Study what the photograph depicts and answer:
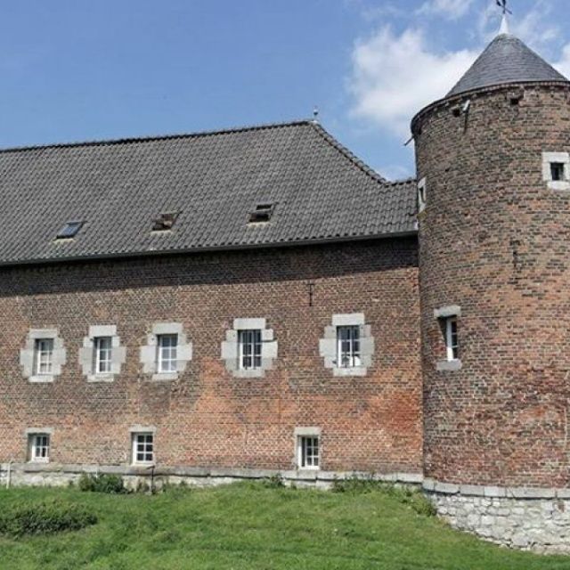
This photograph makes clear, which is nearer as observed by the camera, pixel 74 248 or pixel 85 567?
pixel 85 567

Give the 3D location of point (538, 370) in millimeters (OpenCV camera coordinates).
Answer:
(4962, 1683, 16172)

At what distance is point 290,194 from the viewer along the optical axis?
2161 cm

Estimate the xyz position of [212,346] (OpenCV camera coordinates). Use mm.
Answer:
(-1798, 1533, 20453)

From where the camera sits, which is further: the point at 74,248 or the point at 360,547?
the point at 74,248

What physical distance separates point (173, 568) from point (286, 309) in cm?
793

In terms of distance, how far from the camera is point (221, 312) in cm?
2053

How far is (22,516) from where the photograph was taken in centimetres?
1642

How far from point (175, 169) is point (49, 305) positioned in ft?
17.7

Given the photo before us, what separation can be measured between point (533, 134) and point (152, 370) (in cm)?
1066

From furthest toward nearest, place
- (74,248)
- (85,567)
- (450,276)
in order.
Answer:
(74,248) > (450,276) > (85,567)

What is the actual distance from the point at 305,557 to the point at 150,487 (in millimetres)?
7367

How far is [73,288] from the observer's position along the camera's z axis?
21922mm

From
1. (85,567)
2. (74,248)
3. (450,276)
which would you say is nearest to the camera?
(85,567)

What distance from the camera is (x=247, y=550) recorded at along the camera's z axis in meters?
14.4

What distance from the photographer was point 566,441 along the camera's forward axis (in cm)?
1587

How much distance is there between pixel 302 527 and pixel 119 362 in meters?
7.63

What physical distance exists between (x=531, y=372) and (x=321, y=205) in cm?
708

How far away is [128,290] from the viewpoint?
2144 cm

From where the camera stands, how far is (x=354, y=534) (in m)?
15.2

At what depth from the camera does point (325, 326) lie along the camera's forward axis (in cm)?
1962

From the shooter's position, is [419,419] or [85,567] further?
[419,419]

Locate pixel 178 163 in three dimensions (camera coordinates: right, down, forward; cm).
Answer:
(-314, -359, 2436)
